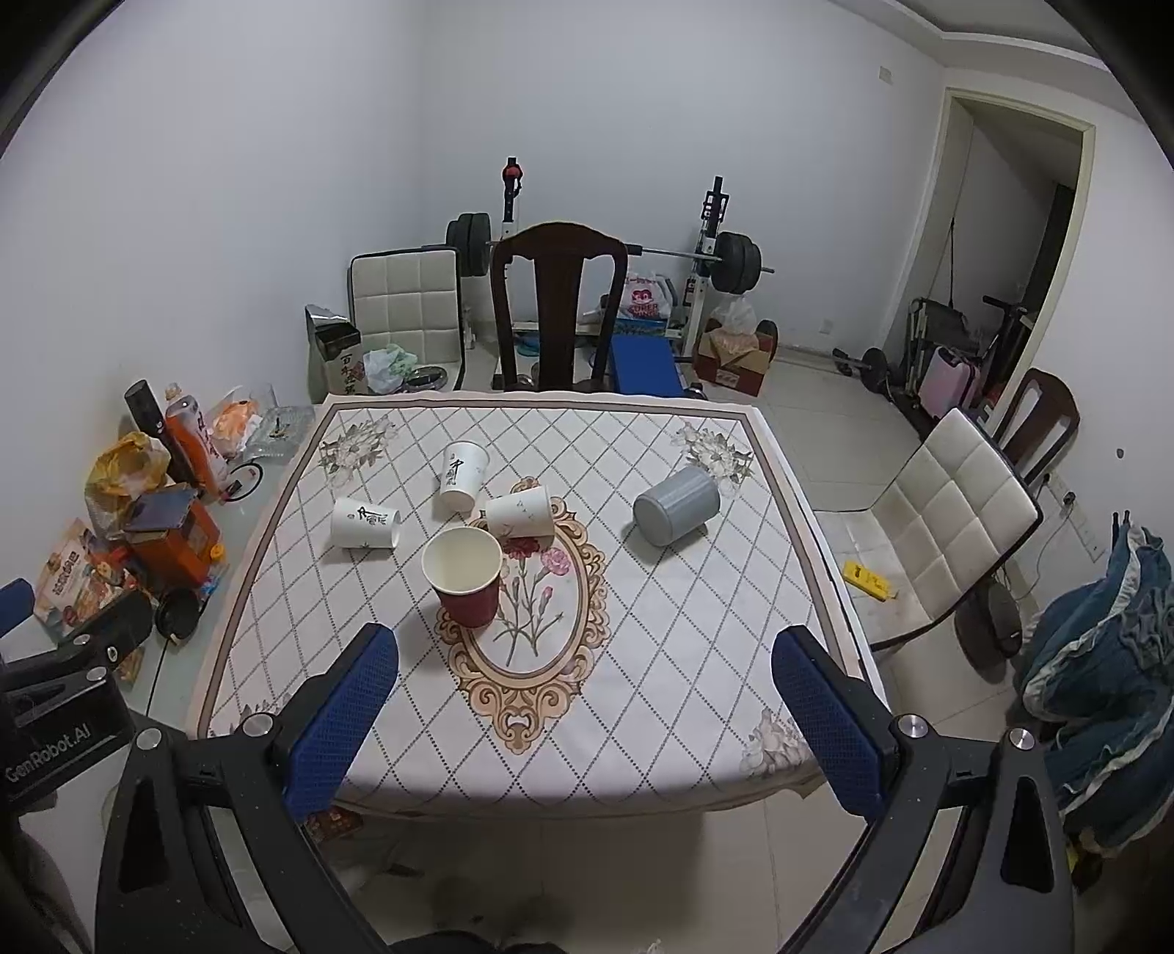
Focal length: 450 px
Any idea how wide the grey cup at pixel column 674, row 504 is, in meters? Something like 0.078 m.
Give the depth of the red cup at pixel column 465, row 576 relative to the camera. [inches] 18.1 in, roughly.
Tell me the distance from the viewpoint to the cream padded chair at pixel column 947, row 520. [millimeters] About 845 mm from the camera.
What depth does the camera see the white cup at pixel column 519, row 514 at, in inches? Depth: 22.7 in.
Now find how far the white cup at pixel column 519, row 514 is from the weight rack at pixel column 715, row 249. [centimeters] It comes to 195.7 cm.
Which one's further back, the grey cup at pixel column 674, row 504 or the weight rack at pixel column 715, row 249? The weight rack is deeper.
